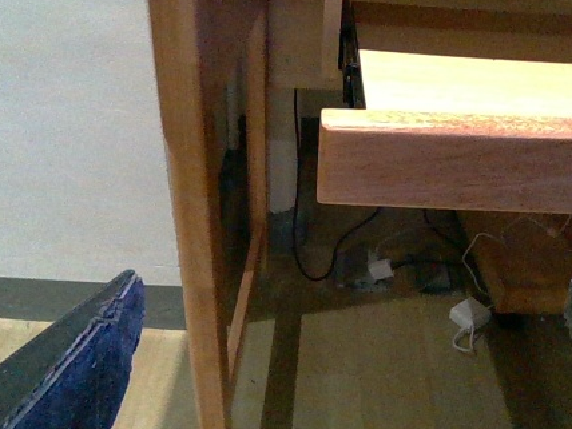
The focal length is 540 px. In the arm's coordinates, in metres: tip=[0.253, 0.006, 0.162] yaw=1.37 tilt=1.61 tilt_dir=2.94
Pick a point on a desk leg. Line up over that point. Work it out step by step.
Desk leg: at (205, 14)
Where the gripper would land: below the picture
Offset right in the picture ~ -0.089 m
Offset up in the picture ~ 0.366 m
Picture right, in the arm's axes = (cos(yaw), sin(yaw)) = (cos(1.37), sin(1.37)) = (0.199, 0.980)
Picture up, in the arm's axes = (-sin(yaw), cos(yaw)) = (-0.980, 0.199)
Move = offset right * picture right + offset up * picture up = -0.089 * (0.199, 0.980) + 0.366 * (-0.980, 0.199) = (-0.376, -0.014) m
New position = tip + move = (0.253, 0.006) + (-0.376, -0.014) = (-0.123, -0.008) m
Distance to move = sqrt((-0.376)**2 + (-0.014)**2) = 0.376 m
Lined up before the move (within 0.02 m)? 0.376 >= 0.02, so no
